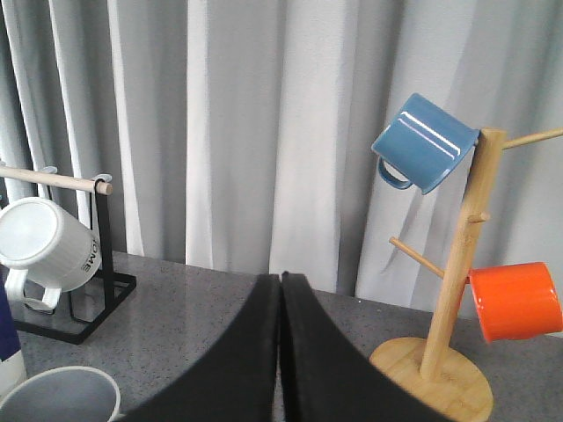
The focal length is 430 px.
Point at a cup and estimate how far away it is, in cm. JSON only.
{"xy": [425, 141], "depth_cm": 37.2}
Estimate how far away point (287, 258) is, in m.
0.65
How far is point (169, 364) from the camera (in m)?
0.49
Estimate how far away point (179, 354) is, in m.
0.50
